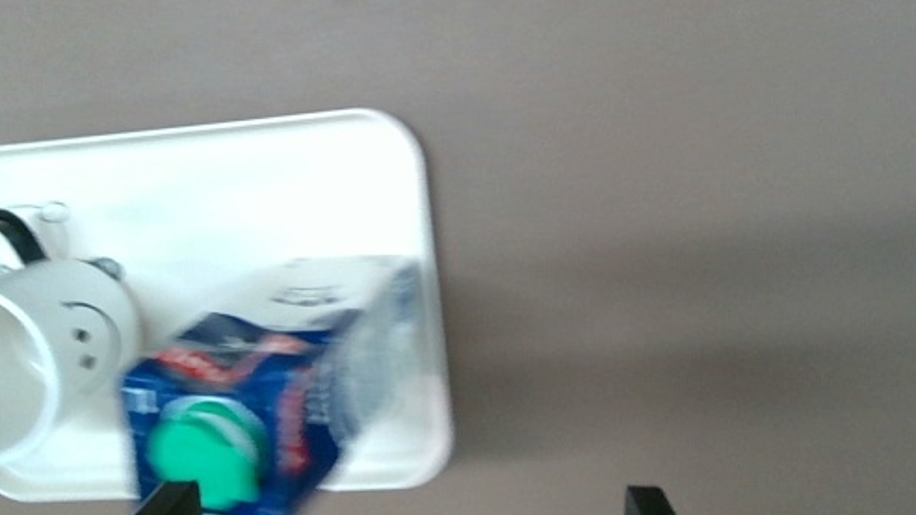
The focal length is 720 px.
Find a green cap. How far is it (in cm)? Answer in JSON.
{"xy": [209, 443], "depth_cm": 22.2}
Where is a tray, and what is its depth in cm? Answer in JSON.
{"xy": [205, 203], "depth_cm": 40.6}
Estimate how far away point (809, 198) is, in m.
0.378
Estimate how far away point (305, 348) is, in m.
0.259
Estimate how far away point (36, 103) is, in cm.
41.1
